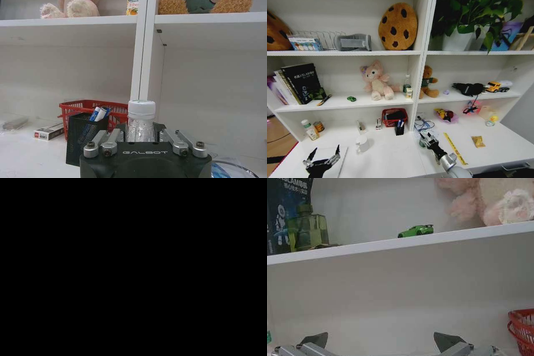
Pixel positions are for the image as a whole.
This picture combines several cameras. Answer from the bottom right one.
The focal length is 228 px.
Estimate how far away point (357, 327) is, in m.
0.715
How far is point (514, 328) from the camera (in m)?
0.585
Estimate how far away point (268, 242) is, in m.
0.516
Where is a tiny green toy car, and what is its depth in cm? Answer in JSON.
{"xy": [416, 230], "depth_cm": 47.6}
